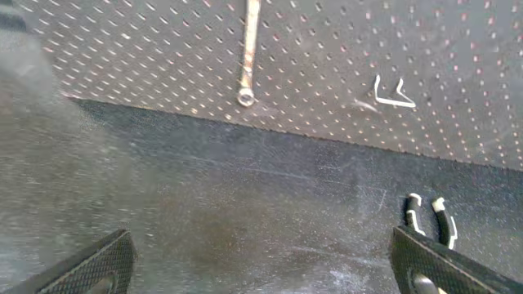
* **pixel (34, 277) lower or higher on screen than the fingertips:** lower
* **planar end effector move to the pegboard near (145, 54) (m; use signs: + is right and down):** [-0.160, -0.030]
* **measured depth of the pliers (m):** 0.343
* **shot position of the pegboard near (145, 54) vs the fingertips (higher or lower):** higher
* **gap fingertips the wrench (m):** 0.286
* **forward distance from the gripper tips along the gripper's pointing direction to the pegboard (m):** 0.278
